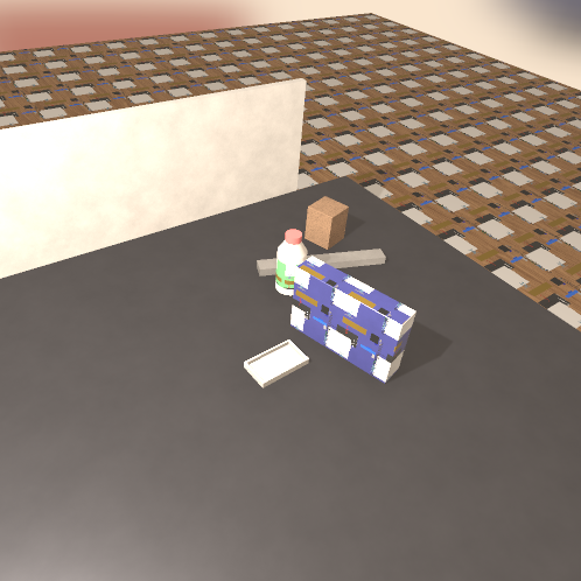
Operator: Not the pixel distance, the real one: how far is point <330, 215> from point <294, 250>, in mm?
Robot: 174 mm
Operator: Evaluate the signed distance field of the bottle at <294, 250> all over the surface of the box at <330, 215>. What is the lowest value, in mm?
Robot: 123 mm
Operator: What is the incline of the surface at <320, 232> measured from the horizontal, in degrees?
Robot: 90 degrees
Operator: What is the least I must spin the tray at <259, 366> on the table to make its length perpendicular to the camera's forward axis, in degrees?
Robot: 38 degrees
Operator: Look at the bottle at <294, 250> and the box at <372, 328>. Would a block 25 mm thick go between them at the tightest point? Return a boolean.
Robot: True
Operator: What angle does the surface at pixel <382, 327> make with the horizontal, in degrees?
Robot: 90 degrees
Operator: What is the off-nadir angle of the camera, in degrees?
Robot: 50 degrees
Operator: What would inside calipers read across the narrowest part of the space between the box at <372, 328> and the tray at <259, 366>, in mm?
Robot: 37 mm
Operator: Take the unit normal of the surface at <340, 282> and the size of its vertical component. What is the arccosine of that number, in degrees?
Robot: 1 degree
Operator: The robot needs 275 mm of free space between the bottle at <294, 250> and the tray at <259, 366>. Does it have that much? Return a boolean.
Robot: False
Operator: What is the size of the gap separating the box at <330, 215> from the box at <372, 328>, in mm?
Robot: 210 mm
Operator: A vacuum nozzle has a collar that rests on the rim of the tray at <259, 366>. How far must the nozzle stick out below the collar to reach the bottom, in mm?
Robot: 8 mm
